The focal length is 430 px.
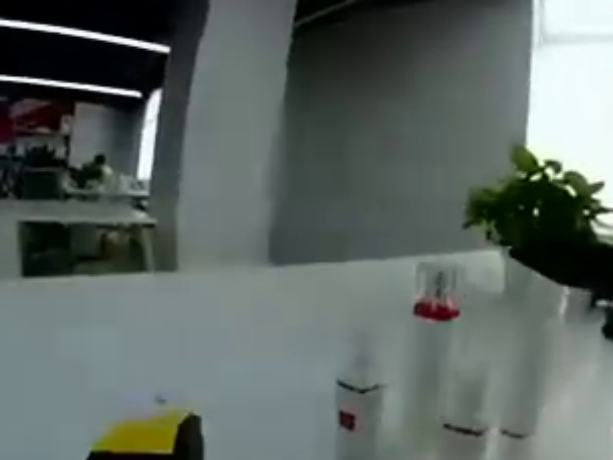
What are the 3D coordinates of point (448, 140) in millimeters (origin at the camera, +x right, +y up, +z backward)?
(897, 579, -2580)

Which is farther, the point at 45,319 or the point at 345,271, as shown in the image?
the point at 345,271

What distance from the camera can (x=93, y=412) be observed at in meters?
0.355

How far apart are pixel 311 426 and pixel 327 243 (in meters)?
3.054

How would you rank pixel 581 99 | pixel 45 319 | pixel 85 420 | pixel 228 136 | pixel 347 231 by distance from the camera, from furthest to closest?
pixel 347 231 → pixel 228 136 → pixel 581 99 → pixel 45 319 → pixel 85 420

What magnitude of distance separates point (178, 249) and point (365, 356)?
8.071 feet

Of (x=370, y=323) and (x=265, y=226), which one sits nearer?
(x=370, y=323)

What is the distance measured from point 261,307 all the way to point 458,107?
222.0 centimetres

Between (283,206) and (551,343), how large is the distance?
12.022 ft

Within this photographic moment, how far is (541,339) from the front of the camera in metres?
0.283

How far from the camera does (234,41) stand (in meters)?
2.627

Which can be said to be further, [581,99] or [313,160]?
[313,160]

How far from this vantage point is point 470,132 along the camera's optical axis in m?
2.453

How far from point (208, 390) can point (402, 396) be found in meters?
0.217

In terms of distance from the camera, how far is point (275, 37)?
2.792 m

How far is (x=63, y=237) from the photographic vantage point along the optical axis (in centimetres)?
356.5

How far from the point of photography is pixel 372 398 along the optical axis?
298 mm

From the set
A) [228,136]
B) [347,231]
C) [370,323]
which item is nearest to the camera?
[370,323]

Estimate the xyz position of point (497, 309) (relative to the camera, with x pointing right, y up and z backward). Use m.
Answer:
(0.407, -0.177, -0.847)

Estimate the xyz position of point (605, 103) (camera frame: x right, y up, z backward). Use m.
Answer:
(1.579, 0.695, -1.810)

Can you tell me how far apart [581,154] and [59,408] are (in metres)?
2.410

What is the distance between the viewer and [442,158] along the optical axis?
102.82 inches

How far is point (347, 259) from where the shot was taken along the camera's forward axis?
3261 mm
